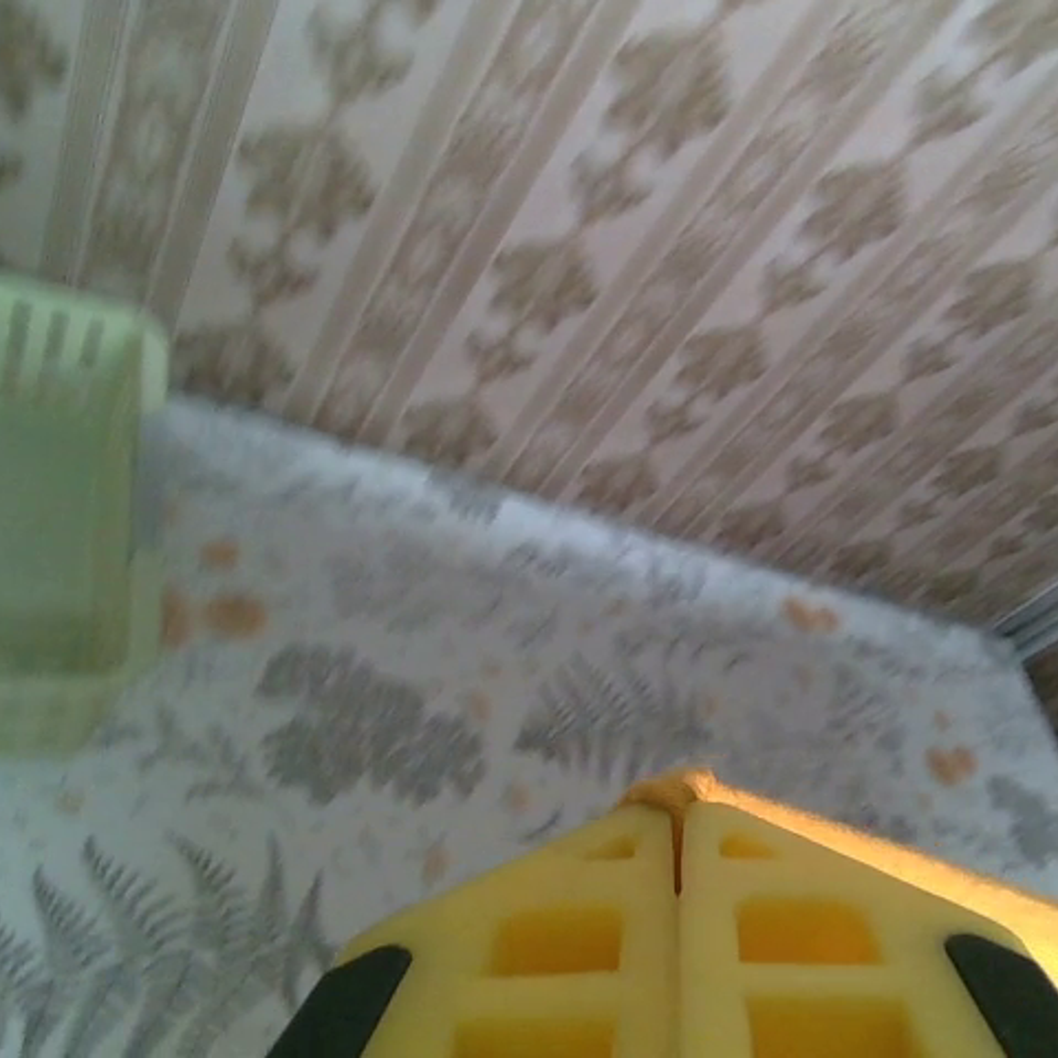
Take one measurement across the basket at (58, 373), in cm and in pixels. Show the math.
True span ≈ 21.3 cm
Opposite edges: (57, 289), (57, 752)
Span in the image = 752 − 289 = 463 px
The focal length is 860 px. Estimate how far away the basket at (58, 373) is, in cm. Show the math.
Distance = focal length × true span / span in the image = 860 × 21.3 / 463 = 39.6 cm
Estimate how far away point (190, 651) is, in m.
0.427
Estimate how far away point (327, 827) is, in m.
0.415
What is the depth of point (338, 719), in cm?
45.2
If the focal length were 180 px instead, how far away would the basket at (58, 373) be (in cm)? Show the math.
Distance = focal length × true span / span in the image = 180 × 21.3 / 463 = 8.3 cm
